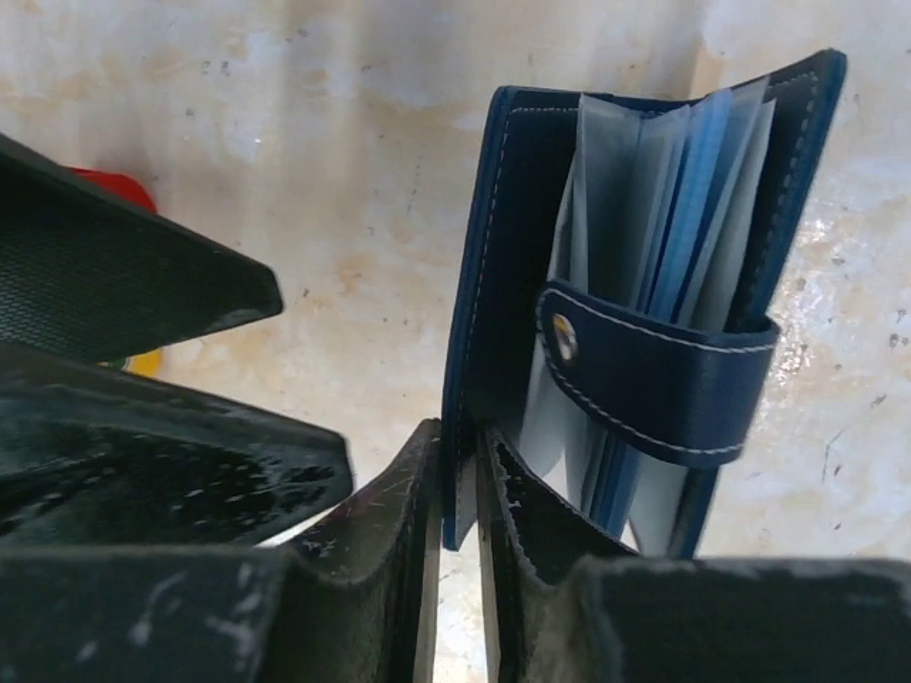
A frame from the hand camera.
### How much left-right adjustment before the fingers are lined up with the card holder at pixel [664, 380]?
right 1.3 in

